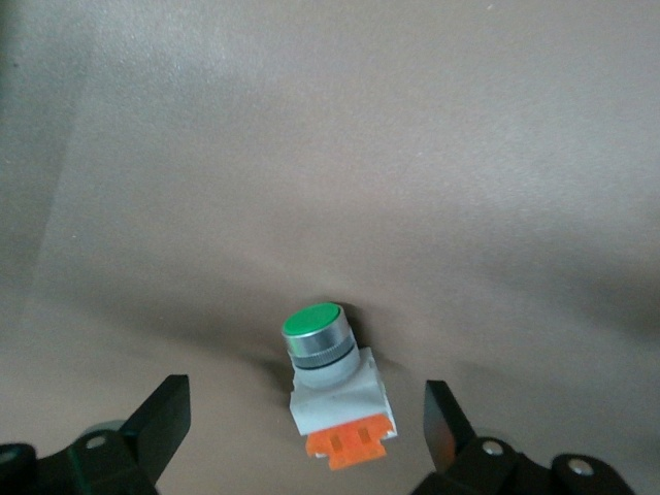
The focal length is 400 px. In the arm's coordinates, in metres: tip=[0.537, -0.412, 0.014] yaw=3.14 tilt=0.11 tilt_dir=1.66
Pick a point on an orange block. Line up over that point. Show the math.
Orange block: pixel (349, 443)
Going straight down, the gripper lands at: (308, 403)
Offset right in the image ≈ 0.016 m
Offset up in the image ≈ -0.011 m
Image right, in the arm's axes = (cos(yaw), sin(yaw)) = (cos(3.14), sin(3.14)) = (-1.000, 0.002)
Image up, in the arm's axes = (-sin(yaw), cos(yaw)) = (-0.002, -1.000)
Move = offset right × image right + offset up × image up = 0.016 × (-1.000, 0.002) + (-0.011) × (-0.002, -1.000) = (-0.016, 0.011) m
Target = tip + move = (0.537, -0.412) + (-0.016, 0.011) = (0.521, -0.401) m
Distance to move = √((-0.016)² + 0.011²) = 0.019 m
Already lined up (within 0.02 m)? 0.019 < 0.02, so yes
